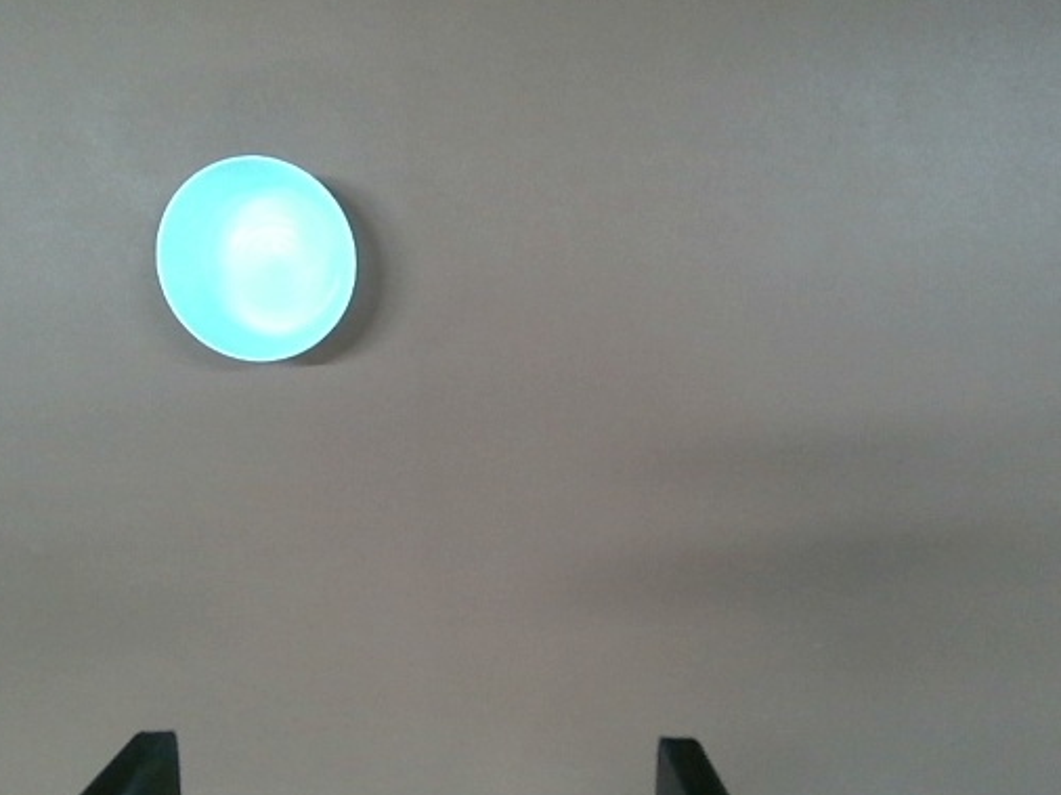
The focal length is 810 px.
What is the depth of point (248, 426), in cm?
54.8
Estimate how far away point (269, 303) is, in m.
0.529
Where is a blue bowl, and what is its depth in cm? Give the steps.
Pixel: (256, 259)
Edge pixels: (256, 156), (256, 361)
Size in pixels = 361 − 156 = 205 px
True size ≈ 12.5 cm
Distance from the camera = focal length × true size ÷ size in pixels = 810 × 12.5 ÷ 205 = 49.4 cm
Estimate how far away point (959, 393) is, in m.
0.539
